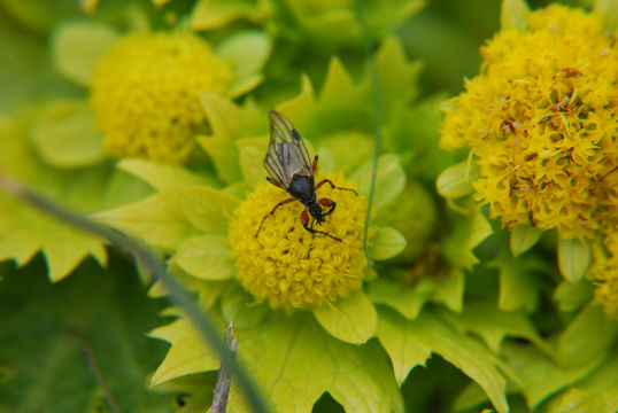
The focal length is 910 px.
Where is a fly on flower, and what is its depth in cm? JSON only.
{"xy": [295, 174], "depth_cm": 6.5}
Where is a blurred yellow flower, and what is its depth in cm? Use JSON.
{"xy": [542, 123], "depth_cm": 6.3}
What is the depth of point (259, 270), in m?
0.064
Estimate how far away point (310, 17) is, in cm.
7.8
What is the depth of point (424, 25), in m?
0.093
